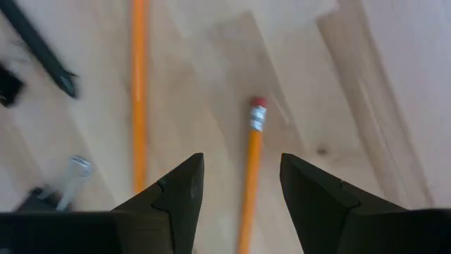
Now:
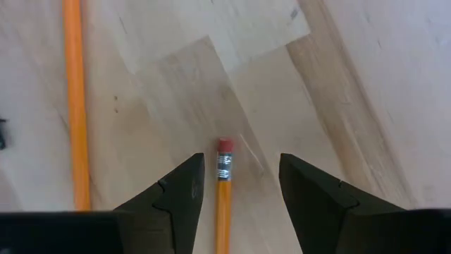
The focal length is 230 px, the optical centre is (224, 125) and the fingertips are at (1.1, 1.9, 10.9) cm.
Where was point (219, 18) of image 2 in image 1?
out of view
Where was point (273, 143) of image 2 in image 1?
[299, 102]
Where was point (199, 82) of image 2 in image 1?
[240, 49]
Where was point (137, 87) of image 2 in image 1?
[187, 51]
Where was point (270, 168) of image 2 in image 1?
[295, 123]
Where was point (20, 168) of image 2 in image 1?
[88, 118]
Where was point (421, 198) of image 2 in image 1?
[424, 160]
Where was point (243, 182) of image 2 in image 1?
[272, 133]
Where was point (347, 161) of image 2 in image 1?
[361, 121]
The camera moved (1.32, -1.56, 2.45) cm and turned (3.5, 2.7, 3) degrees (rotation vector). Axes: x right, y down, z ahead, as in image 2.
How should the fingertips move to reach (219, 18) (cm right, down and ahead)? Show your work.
In image 1: out of view, so can't triangulate
Depth by eye ≈ 10.8 cm
Right of the camera = (x - centre x) · depth / focal length = (219 - 224) · 10.8 / 230 = -0.2 cm
Down from the camera = (y - centre y) · depth / focal length = (18 - 125) · 10.8 / 230 = -5.0 cm
From the fingertips = (right, down, depth) - fingertips = (-0.2, -5.0, 10.8) - (1.1, 1.9, 10.9) = (-1.3, -6.9, -0.1) cm
Between the fingers? no
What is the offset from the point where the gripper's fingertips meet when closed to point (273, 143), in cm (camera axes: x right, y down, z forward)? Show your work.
In image 1: (299, 102)
Lens distortion: small
With the camera's turn undone = (299, 102) rotated by (-3.5, -2.7, -3) degrees = (286, 113)
Parallax in y = 113 - 143 = -30 px
Pixels from centre = 113 - 125 = -12 px
Depth = (focal length · move down - pixels from centre · move ahead) / parallax = (230 · (-1.56) - (-12) · 2.45) / (-30) = (-358.8 - (-29.4)) / (-30) = -329.4 / (-30) = 11.0 cm
Right of the camera = (x - centre x) · depth / focal length = (273 - 224) · 11.0 / 230 = 2.3 cm
Down from the camera = (y - centre y) · depth / focal length = (143 - 125) · 11.0 / 230 = 0.9 cm
From the fingertips = (right, down, depth) - fingertips = (2.3, 0.9, 11.0) - (1.1, 1.9, 10.9) = (1.2, -1.0, 0.1) cm
Between the fingers? yes
